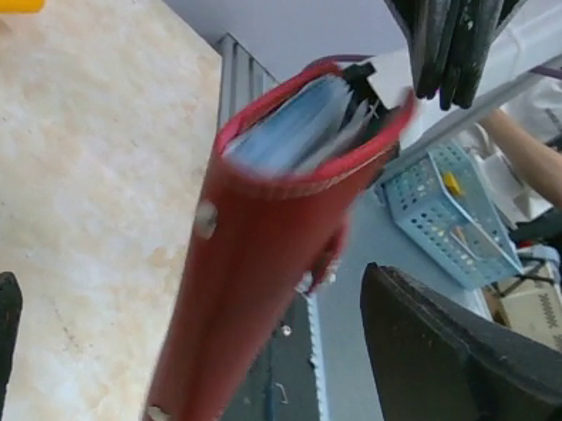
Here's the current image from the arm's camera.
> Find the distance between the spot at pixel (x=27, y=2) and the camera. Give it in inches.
15.9 in
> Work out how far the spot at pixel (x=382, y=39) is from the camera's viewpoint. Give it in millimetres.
808 mm
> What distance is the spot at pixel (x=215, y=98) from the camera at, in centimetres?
65.5 cm
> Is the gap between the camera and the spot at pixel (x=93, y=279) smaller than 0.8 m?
yep
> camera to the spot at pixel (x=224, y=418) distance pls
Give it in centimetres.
38.3 cm
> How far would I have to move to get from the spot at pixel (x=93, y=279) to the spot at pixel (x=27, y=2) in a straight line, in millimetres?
201 mm
